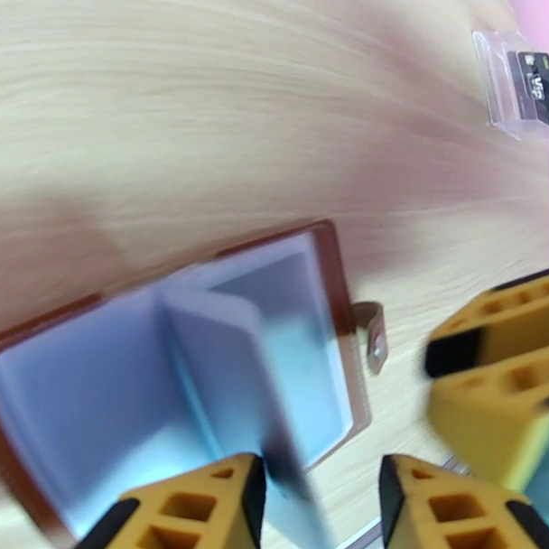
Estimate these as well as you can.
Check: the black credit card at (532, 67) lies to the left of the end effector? No
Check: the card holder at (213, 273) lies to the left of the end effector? Yes
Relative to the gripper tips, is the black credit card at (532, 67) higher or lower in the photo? Higher
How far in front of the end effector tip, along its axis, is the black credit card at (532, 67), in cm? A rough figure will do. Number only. 31
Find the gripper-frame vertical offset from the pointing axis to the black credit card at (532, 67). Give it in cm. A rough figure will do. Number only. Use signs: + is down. -15
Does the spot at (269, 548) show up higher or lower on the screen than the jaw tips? Lower
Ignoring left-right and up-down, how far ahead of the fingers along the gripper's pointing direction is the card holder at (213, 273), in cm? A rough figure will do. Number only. 5
